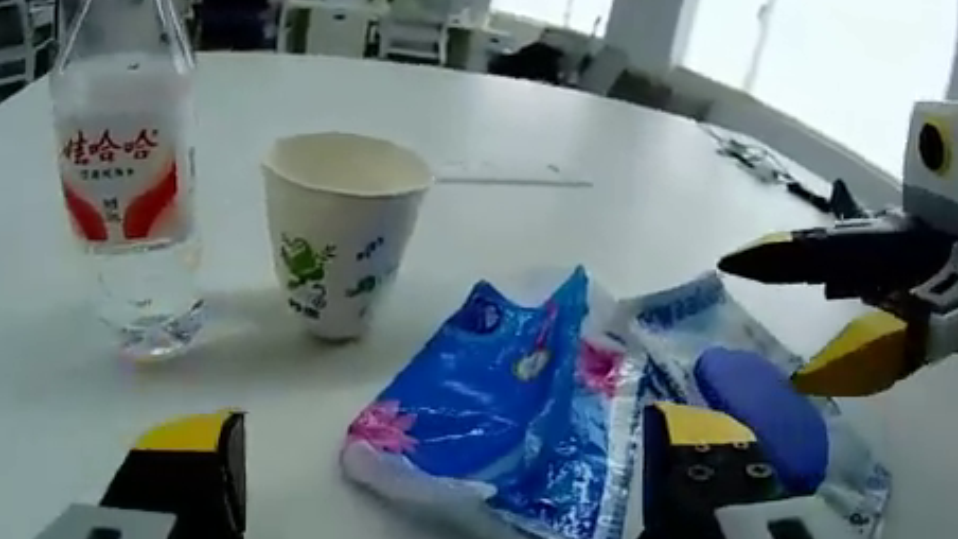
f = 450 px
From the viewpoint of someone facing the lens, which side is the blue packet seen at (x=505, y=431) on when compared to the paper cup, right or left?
Left.
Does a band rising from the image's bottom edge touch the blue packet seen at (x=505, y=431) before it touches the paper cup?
Yes.
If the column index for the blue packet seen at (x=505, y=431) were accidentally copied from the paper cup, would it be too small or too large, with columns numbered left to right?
Too small.
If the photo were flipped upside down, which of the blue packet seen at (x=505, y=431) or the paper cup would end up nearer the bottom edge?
The paper cup.
